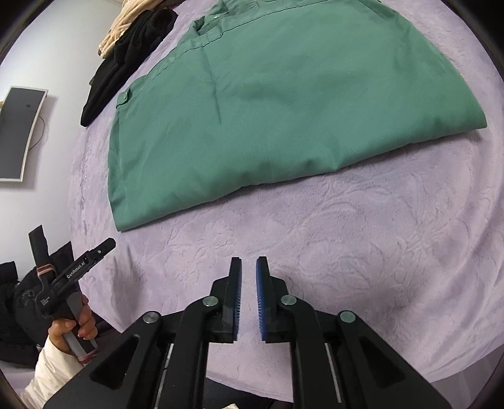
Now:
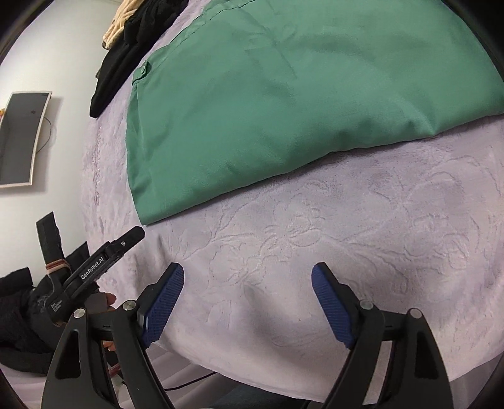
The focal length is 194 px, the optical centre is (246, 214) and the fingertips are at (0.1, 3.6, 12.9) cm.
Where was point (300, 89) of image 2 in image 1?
[223, 137]
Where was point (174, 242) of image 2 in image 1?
[140, 247]
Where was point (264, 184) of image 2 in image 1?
[200, 208]
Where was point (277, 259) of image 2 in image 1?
[205, 264]
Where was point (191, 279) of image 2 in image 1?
[151, 277]
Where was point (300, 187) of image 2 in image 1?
[222, 212]
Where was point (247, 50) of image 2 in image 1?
[195, 97]
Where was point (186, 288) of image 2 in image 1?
[147, 284]
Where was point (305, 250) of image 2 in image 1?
[223, 259]
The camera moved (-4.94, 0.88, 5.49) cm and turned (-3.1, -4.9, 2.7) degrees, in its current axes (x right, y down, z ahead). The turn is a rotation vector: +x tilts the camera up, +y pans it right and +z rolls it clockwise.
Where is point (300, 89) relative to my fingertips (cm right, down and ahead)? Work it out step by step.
In image 1: (223, 137)
Lens distortion: too large to triangulate
Depth ≈ 11.2 cm
Right of the camera ≈ 3.7 cm
Down from the camera ≈ -8.8 cm
Offset = (right, down, depth) − fingertips = (3.7, -8.8, 11.2) − (0.1, 3.6, 12.9) = (3.6, -12.4, -1.7) cm
Between the fingers? no
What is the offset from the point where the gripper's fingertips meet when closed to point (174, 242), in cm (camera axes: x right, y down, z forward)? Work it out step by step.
In image 1: (140, 247)
Lens distortion: too large to triangulate
Depth ≈ 22.7 cm
Right of the camera ≈ -9.0 cm
Down from the camera ≈ 3.5 cm
Offset = (right, down, depth) − fingertips = (-9.0, 3.5, 22.7) − (0.1, 3.6, 12.9) = (-9.1, -0.1, 9.8) cm
Between the fingers? no
